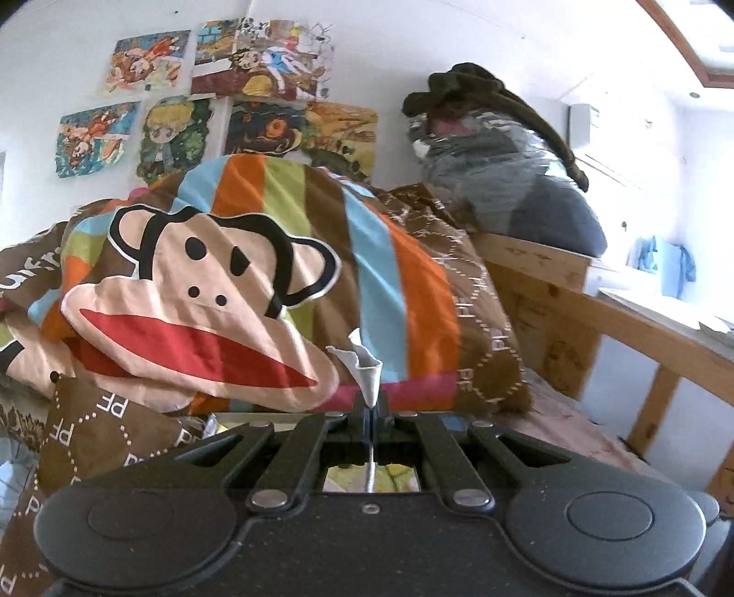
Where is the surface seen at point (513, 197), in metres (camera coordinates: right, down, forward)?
(0.403, -0.333, 0.878)

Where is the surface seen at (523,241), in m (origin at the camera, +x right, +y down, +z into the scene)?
(0.390, -0.187, 0.811)

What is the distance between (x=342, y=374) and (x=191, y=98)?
1.165 meters

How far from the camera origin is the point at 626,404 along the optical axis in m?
0.482

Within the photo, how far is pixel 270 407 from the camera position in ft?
1.338

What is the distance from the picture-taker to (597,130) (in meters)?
1.218

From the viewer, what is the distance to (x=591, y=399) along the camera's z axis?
0.568 meters

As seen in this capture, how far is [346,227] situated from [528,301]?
0.476 meters

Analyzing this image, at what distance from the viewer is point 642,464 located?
0.376m

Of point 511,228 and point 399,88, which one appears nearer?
point 511,228

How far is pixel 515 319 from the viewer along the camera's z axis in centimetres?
79.7

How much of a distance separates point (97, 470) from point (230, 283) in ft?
0.926

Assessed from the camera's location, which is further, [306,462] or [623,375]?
[623,375]

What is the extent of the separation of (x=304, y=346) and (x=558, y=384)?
0.542m

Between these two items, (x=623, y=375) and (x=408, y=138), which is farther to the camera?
(x=408, y=138)

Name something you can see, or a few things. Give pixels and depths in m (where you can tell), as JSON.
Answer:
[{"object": "wooden bed rail", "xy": [642, 331], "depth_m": 0.454}, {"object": "striped monkey-face pillow", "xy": [207, 299], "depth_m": 0.380}, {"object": "cloth", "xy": [367, 368]}]

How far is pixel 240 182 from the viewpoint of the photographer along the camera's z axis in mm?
562

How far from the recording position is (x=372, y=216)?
0.567m
